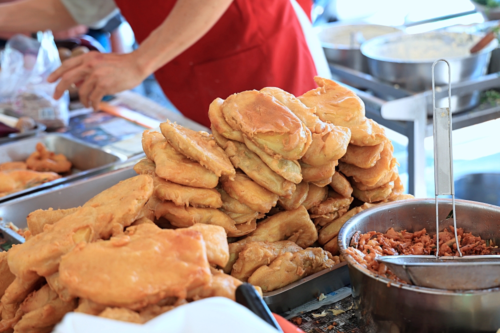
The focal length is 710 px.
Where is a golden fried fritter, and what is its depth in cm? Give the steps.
Pixel: (137, 267)
Edge pixels: (60, 278), (206, 258)
Span in the image = √((206 − 60)² + (278 − 258)²) = 147 px
Actual span ≈ 13.7 cm
Distance = focal length × actual span ÷ span in the image = 710 × 13.7 ÷ 147 = 66.2 cm
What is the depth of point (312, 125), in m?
0.80
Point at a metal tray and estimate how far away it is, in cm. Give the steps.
Pixel: (305, 287)
Edge pixels: (0, 215), (345, 285)
Span in the image = √((345 − 0)² + (285 − 215)²) = 352 px
Actual span ≈ 39.2 cm
Distance = focal length × actual span ÷ span in the image = 710 × 39.2 ÷ 352 = 79.1 cm
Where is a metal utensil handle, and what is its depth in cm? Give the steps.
Pixel: (444, 156)
Edge pixels: (438, 256), (441, 58)
Span in the image = √((441 − 438)² + (256 − 58)²) = 198 px
Actual span ≈ 21.2 cm
Distance = focal length × actual span ÷ span in the image = 710 × 21.2 ÷ 198 = 76.0 cm
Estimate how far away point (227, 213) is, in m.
0.80
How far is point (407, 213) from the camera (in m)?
0.83
